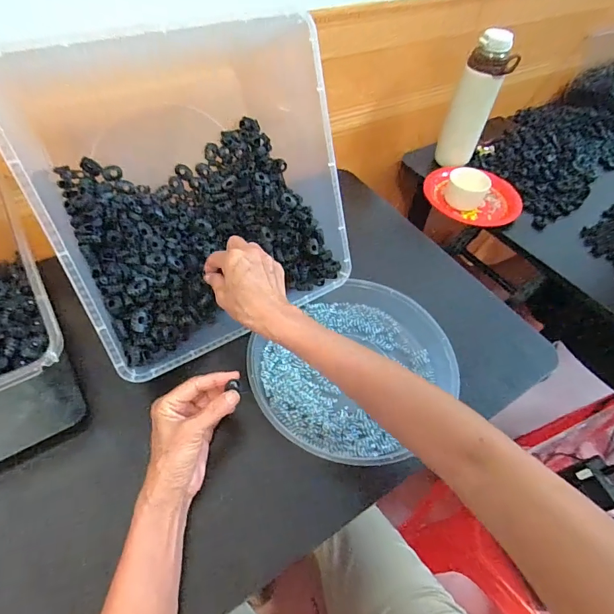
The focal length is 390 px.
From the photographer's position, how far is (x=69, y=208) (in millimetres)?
417

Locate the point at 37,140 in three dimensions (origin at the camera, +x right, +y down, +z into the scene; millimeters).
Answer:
(-284, -175, 415)

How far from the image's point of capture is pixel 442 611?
0.512 meters

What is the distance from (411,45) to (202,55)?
0.366 meters

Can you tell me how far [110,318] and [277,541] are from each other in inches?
10.98

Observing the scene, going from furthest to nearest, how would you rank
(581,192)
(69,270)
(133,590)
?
1. (581,192)
2. (69,270)
3. (133,590)

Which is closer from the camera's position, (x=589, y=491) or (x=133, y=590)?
(x=133, y=590)

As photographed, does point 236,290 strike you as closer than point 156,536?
No

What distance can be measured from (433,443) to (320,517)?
0.154 meters

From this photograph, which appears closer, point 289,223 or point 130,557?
point 130,557

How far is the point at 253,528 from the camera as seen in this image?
384 mm

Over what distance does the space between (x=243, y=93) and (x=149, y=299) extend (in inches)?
11.66

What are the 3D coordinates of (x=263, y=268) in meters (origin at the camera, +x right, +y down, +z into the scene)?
(-0.046, -0.040, 0.415)

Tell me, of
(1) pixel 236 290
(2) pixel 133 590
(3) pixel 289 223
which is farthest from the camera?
(3) pixel 289 223

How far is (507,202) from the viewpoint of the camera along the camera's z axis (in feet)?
2.350

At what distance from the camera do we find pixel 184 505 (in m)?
0.352

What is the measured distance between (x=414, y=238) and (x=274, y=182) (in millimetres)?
286

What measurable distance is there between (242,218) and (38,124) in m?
0.234

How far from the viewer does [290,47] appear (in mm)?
489

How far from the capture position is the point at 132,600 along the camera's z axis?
0.961ft

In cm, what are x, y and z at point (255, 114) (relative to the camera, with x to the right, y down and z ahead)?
(-7.0, -25.7, 52.8)

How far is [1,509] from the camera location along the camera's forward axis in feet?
1.325

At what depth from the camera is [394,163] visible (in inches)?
31.79
